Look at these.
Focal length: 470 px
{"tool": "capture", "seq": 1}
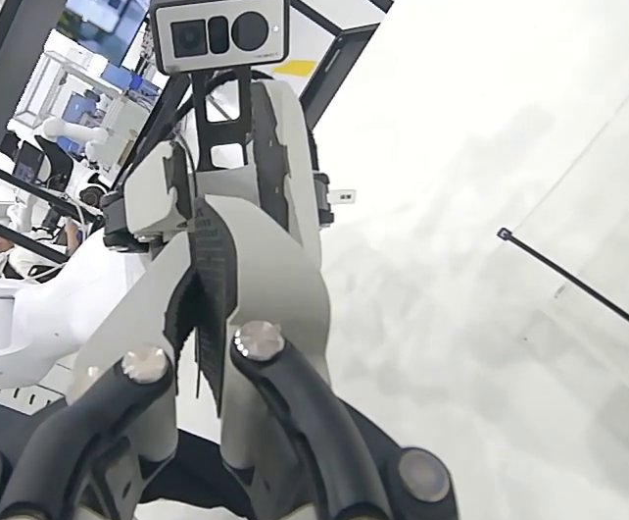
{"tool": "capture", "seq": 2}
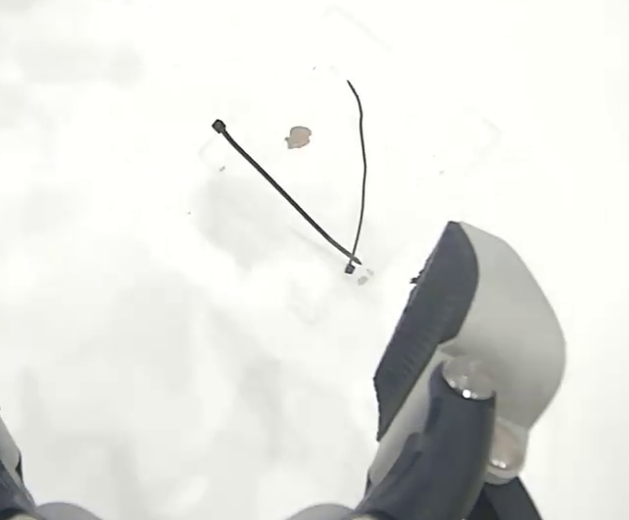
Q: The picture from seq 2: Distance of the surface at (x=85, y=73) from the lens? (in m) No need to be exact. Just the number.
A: 0.24
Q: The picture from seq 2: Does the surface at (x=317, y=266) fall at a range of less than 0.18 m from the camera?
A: No
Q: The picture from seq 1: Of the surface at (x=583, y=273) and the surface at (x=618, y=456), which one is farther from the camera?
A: surface at (x=583, y=273)
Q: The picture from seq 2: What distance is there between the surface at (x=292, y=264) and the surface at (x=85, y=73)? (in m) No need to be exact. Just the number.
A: 0.16
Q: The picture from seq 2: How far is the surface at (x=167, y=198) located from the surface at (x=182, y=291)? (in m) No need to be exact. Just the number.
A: 0.05
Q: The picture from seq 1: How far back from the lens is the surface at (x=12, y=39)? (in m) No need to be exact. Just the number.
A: 0.72
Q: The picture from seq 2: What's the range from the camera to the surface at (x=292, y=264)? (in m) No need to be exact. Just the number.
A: 0.25
